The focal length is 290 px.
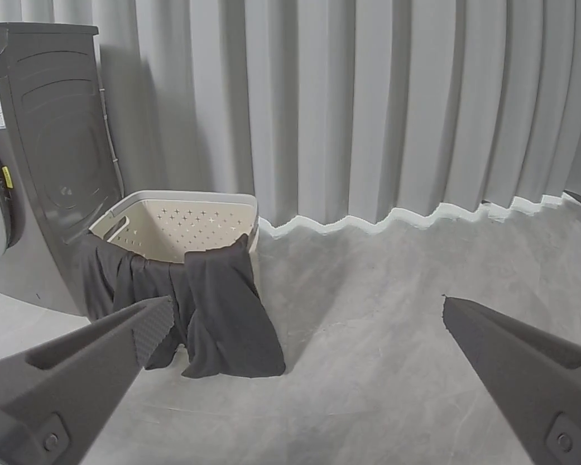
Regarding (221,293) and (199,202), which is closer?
(221,293)

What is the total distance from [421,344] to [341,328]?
0.713 ft

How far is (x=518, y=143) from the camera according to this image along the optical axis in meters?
1.010

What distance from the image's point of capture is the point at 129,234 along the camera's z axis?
741 millimetres

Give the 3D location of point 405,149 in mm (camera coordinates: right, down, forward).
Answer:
(465, -320, 1083)

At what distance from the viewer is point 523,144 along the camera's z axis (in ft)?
3.291

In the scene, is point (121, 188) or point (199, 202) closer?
point (199, 202)

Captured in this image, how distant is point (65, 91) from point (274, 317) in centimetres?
87.5

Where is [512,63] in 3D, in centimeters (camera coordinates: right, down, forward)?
(90.0, -62.0, 84.1)

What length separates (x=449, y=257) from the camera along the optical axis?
101.1cm

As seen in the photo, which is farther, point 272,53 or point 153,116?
point 153,116

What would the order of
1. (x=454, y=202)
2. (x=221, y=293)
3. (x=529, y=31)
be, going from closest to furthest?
1. (x=221, y=293)
2. (x=529, y=31)
3. (x=454, y=202)

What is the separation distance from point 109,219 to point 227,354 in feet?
1.404

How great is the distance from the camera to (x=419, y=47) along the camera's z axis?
851 millimetres

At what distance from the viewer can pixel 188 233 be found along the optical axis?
2.698 feet

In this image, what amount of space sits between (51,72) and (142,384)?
2.713 feet

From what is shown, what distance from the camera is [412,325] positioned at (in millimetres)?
792

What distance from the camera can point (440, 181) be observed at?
112.4 cm

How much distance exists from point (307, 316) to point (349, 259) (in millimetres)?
298

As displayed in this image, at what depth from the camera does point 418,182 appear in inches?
44.72

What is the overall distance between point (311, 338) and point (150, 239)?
0.527 metres

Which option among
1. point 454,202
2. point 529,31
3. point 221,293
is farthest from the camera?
point 454,202

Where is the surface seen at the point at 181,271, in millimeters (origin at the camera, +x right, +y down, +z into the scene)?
(-210, 80, 559)
